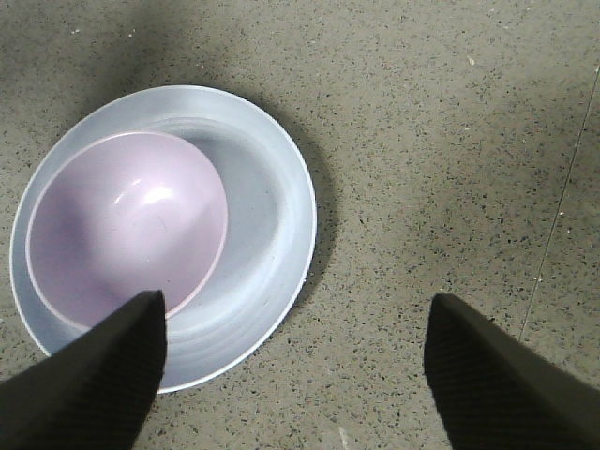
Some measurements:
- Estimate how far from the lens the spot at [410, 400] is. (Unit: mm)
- It's 296 mm away.
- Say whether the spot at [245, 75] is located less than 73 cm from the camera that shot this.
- yes
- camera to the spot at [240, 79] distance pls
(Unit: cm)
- I'd estimate 39.6 cm.
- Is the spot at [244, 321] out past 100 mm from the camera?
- yes
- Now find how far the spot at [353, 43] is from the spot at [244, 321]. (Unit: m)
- Straight line: 0.244 m.
